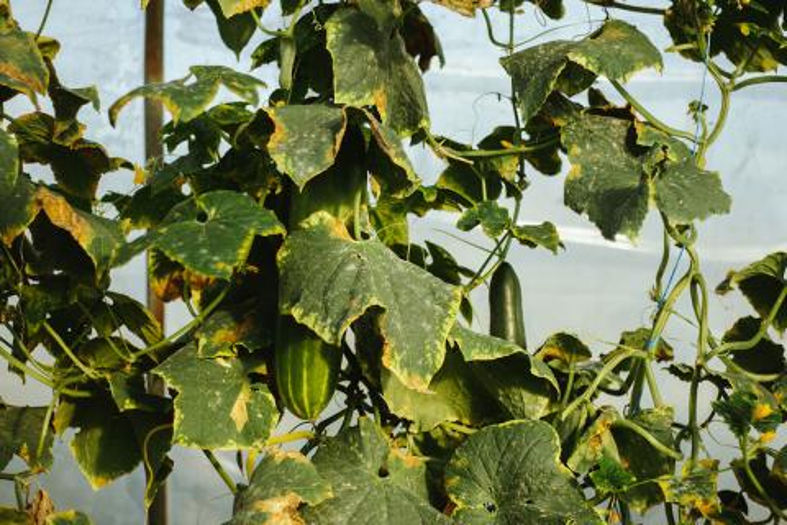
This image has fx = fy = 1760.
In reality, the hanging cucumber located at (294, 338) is 0.06 m wide.
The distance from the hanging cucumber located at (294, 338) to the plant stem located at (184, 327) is 0.12 m.
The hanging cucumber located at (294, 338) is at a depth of 1.61 m.
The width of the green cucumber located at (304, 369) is 0.06 m.
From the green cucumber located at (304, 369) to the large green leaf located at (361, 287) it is 0.13 m.
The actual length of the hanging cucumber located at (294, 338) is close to 0.27 m.
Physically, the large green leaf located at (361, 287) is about 0.17 m in length.
